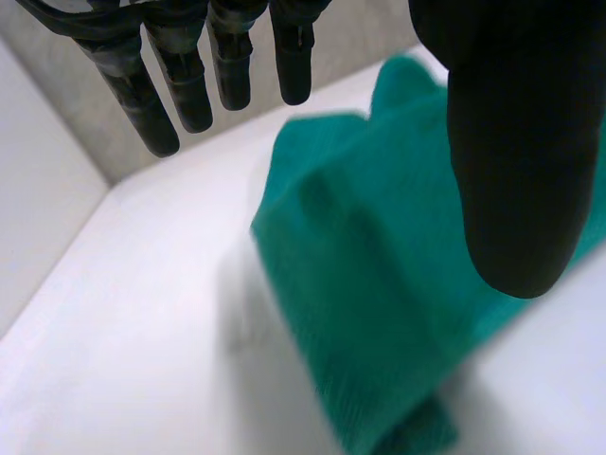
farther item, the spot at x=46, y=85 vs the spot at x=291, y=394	the spot at x=46, y=85
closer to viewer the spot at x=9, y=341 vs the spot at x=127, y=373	the spot at x=127, y=373
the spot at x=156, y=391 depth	21.0 cm
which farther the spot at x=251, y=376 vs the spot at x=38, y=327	the spot at x=38, y=327
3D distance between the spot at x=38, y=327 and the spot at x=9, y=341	3.0 cm
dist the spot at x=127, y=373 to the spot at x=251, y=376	9.5 cm
